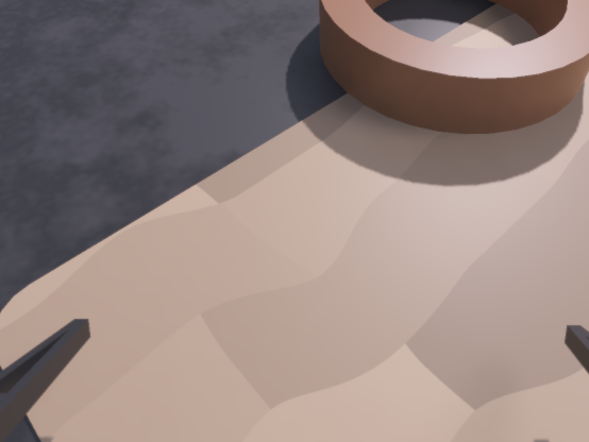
Query: For alignment with the roll of tape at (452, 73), would you move the gripper left or right?
Result: right
Query: What's the left-right and up-down distance between where the gripper is pointing and point (119, 162), in cm? No need to be exact. Digits only. Use signs: + is right and up.
Result: (-7, +2)
Query: What left-right and up-down translation of the end effector aligns it with point (313, 152), leaving depth alone, in cm? No need to be exact. Digits only. Count right and up as positive.
Result: (-1, +3)
Query: How far ahead along the tool axis is the roll of tape from the TCP, in cm? No need to be exact. Digits only.
Result: 6
